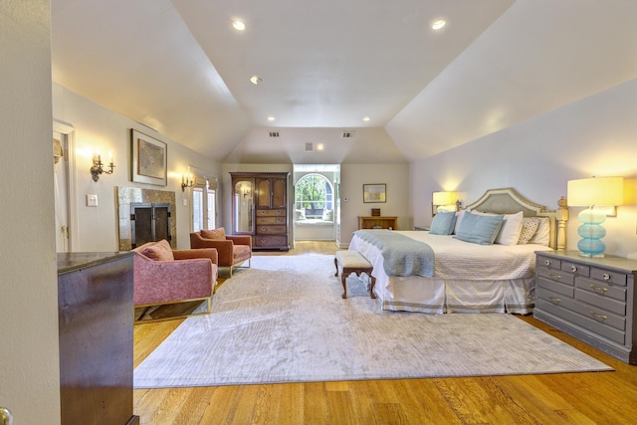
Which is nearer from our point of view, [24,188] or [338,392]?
[24,188]

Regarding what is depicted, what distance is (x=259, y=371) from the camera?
6.62 ft

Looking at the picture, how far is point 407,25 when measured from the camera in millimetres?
2586

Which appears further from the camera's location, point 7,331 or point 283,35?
point 283,35

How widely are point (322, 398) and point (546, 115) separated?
397 cm

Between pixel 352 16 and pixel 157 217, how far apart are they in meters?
3.69

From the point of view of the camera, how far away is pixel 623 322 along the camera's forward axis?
2.13 meters

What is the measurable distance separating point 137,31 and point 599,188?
447 cm

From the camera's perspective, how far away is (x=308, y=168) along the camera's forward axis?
354 inches

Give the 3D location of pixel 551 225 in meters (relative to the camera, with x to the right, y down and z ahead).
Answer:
(2.83, 0.16, 3.26)

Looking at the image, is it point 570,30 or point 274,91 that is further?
point 274,91

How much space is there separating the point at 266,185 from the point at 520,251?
544cm

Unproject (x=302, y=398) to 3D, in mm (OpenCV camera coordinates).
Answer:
(-108, 1227, 1771)

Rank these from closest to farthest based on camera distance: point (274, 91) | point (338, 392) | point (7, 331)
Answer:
1. point (7, 331)
2. point (338, 392)
3. point (274, 91)

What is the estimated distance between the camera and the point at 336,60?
320 centimetres

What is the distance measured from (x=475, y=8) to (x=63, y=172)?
160 inches

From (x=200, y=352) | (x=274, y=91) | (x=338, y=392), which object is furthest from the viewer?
(x=274, y=91)

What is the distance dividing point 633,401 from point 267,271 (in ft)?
14.3

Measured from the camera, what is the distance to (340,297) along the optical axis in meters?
3.54

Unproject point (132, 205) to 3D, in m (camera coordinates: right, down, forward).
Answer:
(-2.38, -0.09, 3.45)

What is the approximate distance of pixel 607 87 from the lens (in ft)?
8.61

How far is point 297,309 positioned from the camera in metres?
3.16

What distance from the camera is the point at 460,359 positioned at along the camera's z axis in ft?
7.08
